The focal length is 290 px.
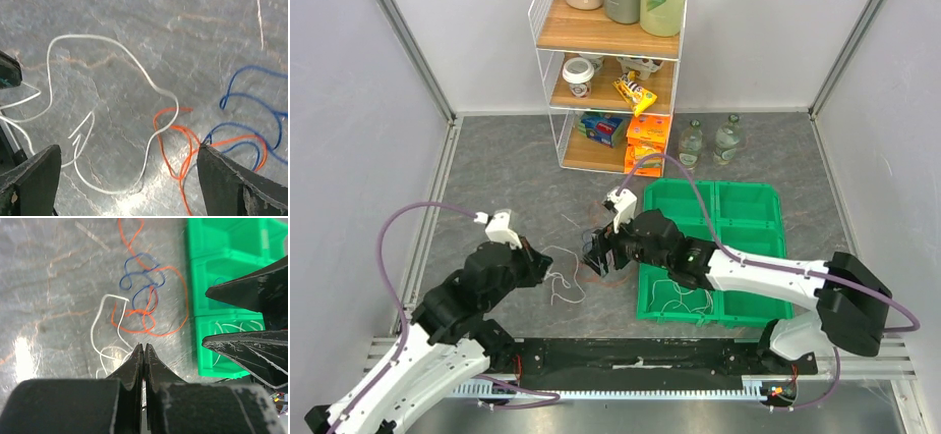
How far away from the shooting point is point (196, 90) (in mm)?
314

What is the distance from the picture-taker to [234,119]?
0.958 feet

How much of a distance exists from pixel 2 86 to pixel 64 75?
0.21m

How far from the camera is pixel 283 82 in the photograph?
28.7cm

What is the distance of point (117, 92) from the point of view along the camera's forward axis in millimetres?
347

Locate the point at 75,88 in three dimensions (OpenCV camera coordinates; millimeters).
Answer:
(-87, -26, 370)

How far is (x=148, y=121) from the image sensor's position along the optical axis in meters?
0.32

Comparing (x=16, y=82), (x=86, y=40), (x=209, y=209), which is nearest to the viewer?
(x=209, y=209)

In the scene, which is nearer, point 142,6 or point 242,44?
point 242,44

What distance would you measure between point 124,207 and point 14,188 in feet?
0.75

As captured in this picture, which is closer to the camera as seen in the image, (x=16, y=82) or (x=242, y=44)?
(x=16, y=82)

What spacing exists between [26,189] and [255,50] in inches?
10.75

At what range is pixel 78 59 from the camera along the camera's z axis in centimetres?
38.1

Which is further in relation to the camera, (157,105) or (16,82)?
(157,105)

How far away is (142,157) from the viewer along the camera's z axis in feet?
1.03

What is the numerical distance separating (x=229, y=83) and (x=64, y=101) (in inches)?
7.96

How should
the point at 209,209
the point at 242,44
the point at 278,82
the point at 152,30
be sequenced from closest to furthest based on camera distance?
the point at 209,209 < the point at 278,82 < the point at 242,44 < the point at 152,30

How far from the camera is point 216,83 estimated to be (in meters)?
0.31

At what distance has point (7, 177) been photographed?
3.90 inches

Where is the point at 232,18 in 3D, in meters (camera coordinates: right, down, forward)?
(0.097, -0.097, 0.324)

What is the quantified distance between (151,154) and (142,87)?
0.260ft

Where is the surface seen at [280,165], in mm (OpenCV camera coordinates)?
(124, 52, 267)

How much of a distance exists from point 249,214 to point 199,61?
0.825 feet
